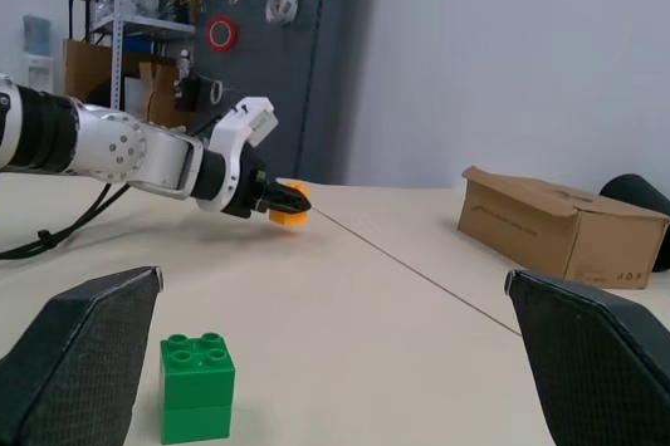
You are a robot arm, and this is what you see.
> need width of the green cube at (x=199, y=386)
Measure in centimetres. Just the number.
3.2
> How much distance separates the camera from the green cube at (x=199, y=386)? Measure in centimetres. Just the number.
22.0
